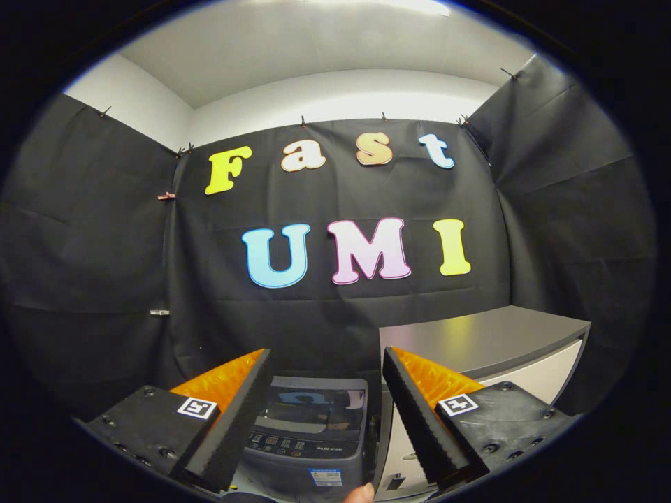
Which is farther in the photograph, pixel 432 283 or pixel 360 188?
pixel 360 188

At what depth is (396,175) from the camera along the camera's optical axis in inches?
41.61

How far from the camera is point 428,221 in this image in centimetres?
100.3

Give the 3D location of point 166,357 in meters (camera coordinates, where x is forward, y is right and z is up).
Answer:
(0.788, -0.850, -0.600)

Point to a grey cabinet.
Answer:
(491,336)

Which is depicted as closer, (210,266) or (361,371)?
(361,371)

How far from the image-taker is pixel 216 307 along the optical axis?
94.3 cm

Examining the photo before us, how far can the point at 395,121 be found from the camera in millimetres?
1136

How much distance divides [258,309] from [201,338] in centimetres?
38.1

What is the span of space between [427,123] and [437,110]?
255mm

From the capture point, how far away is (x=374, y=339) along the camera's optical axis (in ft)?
2.950

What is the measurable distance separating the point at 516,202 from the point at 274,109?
62.88 inches

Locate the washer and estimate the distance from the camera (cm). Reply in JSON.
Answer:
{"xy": [308, 427], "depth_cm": 29.8}

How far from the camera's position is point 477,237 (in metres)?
0.962

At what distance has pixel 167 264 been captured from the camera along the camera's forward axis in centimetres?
95.8

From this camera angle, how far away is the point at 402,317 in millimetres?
916

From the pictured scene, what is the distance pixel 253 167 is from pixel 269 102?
766 millimetres

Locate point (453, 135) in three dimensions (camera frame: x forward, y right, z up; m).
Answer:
(1.095, 0.725, 0.821)

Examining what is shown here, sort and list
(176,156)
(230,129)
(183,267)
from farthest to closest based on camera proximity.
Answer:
(230,129), (176,156), (183,267)
